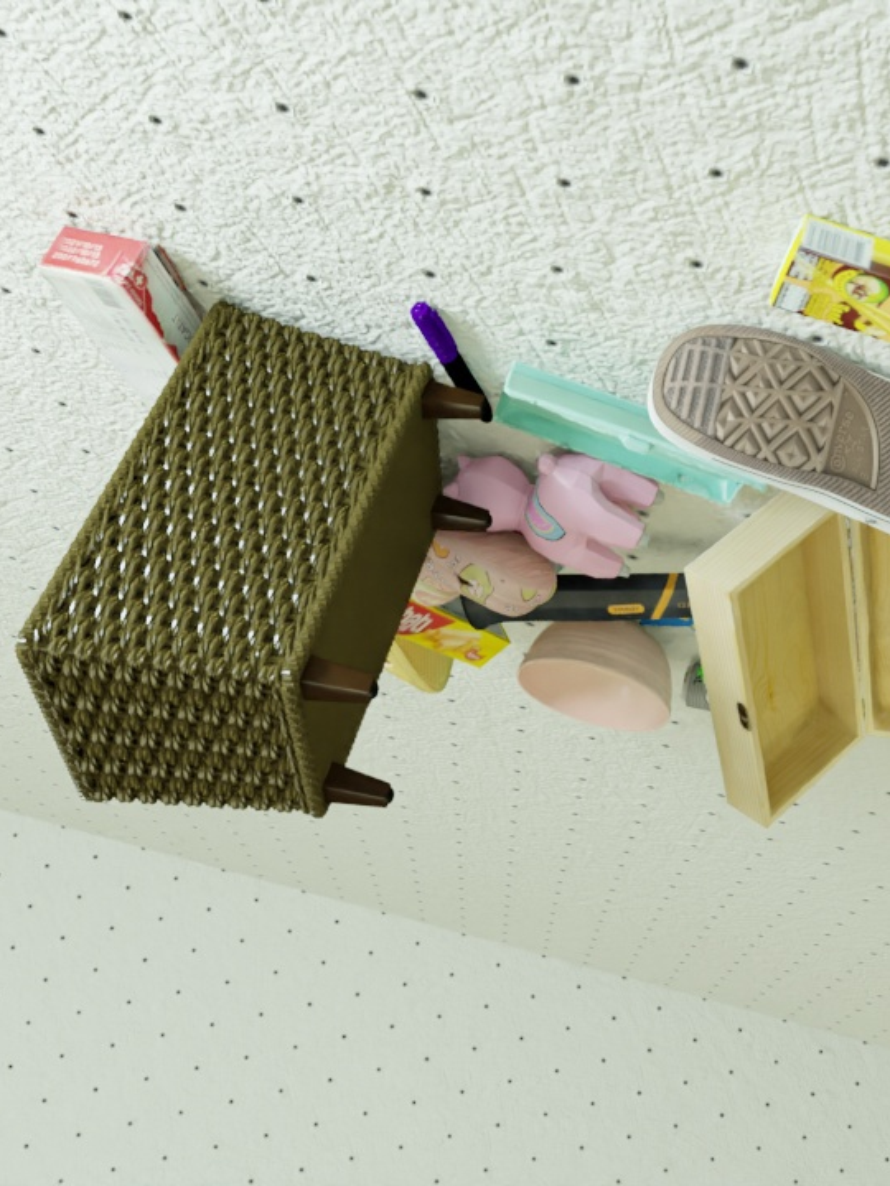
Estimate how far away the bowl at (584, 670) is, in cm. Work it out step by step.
Edge pixels: (517, 676), (671, 676)
True size across the line of sight ≈ 14.4 cm
Size in the image = 671 - 517 = 154 px
Focal length ≈ 1510 px
Depth = focal length * true size / size in the image = 1510 * 14.4 / 154 = 141.2 cm
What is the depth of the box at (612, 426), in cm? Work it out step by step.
Edge pixels: (501, 393), (760, 488)
True size across the line of sight ≈ 19.1 cm
Size in the image = sqrt((760 - 501)^2 + (488 - 393)^2) = 276 px
Depth = focal length * true size / size in the image = 1510 * 19.1 / 276 = 104.5 cm
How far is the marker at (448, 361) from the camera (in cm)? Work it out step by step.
Edge pixels: (423, 302), (482, 421)
True size across the line of sight ≈ 9.3 cm
Size in the image = sqrt((482 - 423)^2 + (421 - 302)^2) = 133 px
Depth = focal length * true size / size in the image = 1510 * 9.3 / 133 = 105.6 cm
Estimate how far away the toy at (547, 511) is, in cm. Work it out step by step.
Edge pixels: (456, 462), (642, 536)
True size across the line of sight ≈ 15.3 cm
Size in the image = sqrt((642 - 456)^2 + (536 - 462)^2) = 200 px
Depth = focal length * true size / size in the image = 1510 * 15.3 / 200 = 115.5 cm
